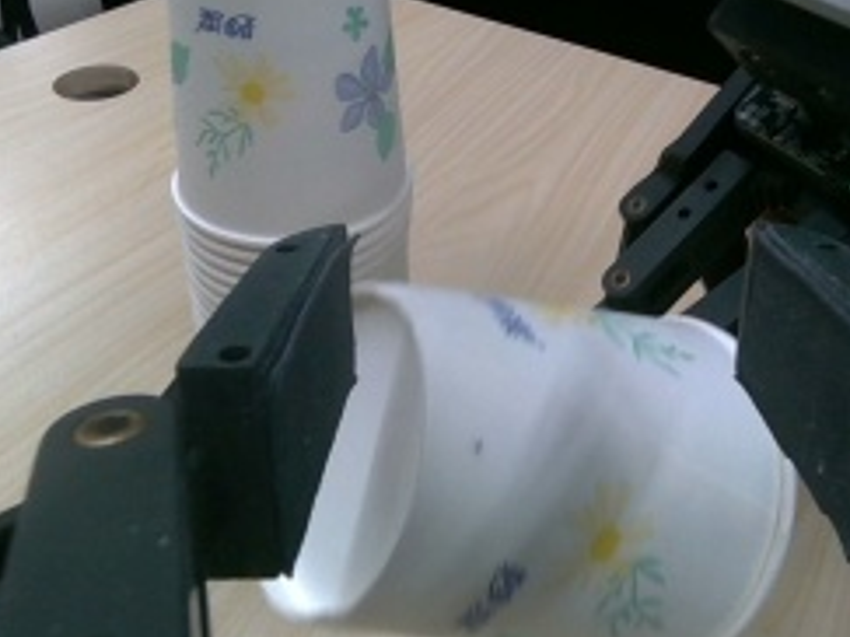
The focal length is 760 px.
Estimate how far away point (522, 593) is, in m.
0.114
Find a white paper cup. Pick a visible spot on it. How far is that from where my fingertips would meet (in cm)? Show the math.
Where the fingertips would meet: pixel (540, 281), depth ≈ 11.4 cm
White paper cup: pixel (292, 166), depth ≈ 20.0 cm
Ahead = object depth − fingertip depth = 20.0 − 11.4 = 8.6 cm
Right of the fingertips ≈ -5.8 cm
Down from the fingertips ≈ -2.5 cm
Straight-line distance = √(ahead² + right² + down²) = √(8.6² + (-5.8)² + (-2.5)²) = 10.7 cm
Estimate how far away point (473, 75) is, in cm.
52.9
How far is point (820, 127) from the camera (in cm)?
17.9
